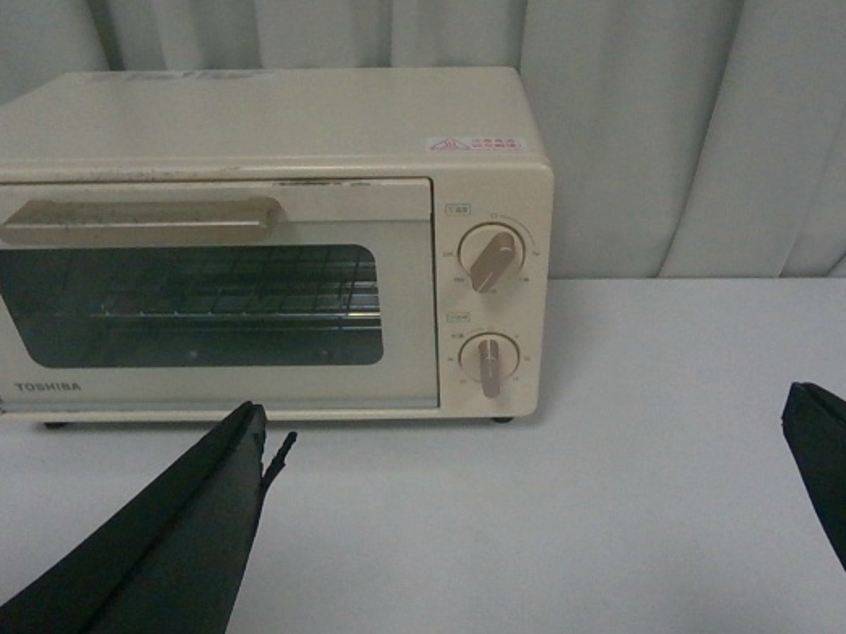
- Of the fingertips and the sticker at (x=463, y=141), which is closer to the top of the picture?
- The sticker at (x=463, y=141).
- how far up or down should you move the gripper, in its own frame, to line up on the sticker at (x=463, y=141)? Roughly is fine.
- Down by 5 cm.
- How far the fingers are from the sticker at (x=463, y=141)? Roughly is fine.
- Approximately 27 cm.
